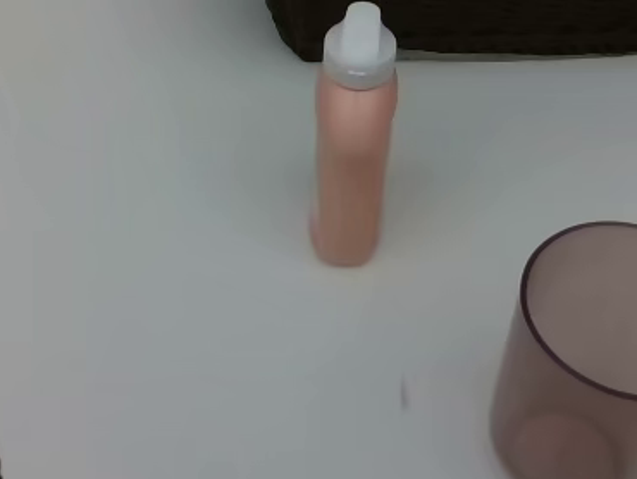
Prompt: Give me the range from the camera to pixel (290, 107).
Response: 0.533 m

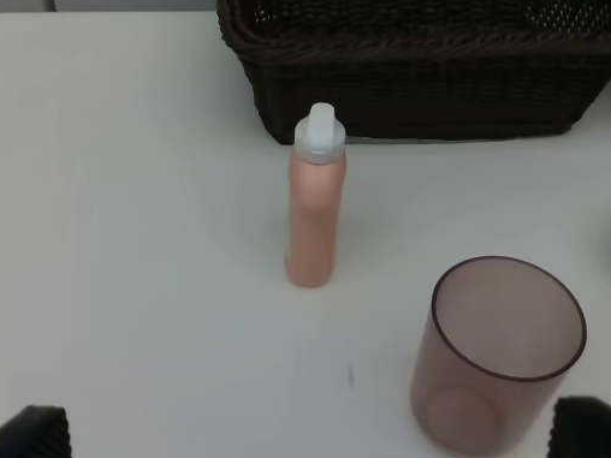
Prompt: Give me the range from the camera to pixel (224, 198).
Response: 0.519 m

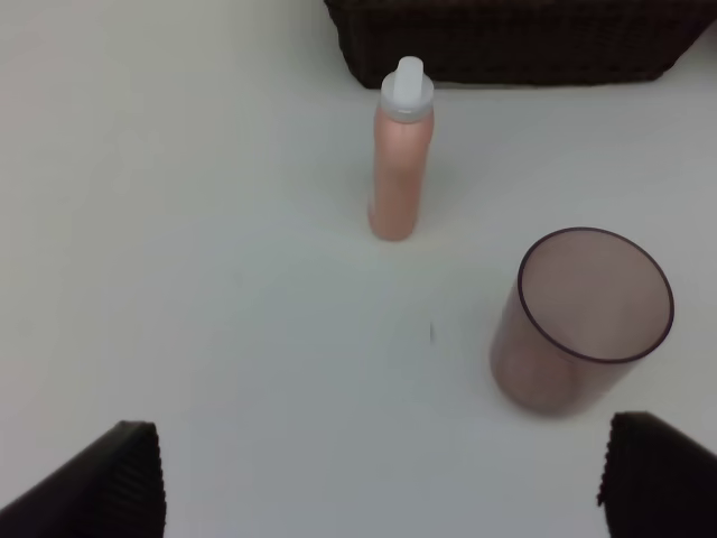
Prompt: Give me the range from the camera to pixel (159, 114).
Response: 0.477 m

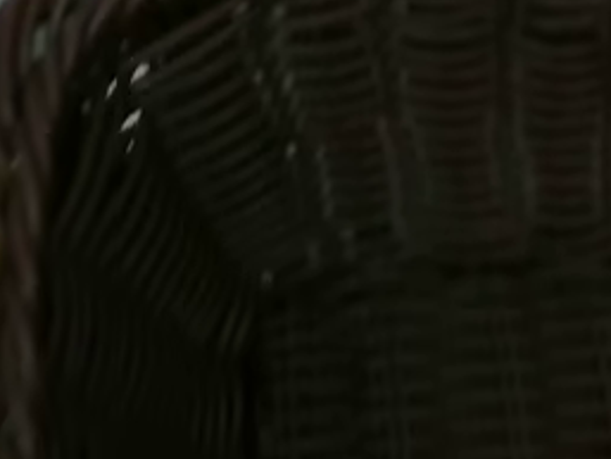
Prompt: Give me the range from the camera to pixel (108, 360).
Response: 0.247 m

